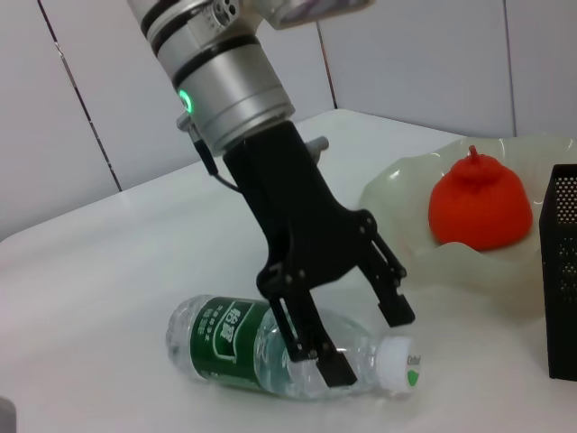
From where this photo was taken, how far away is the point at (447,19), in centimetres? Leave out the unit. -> 67.2
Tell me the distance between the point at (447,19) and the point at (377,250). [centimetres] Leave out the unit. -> 45.8
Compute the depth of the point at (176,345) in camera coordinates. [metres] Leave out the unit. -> 0.394
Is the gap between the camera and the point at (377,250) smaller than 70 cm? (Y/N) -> Y
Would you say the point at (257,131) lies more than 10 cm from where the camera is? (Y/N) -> Y
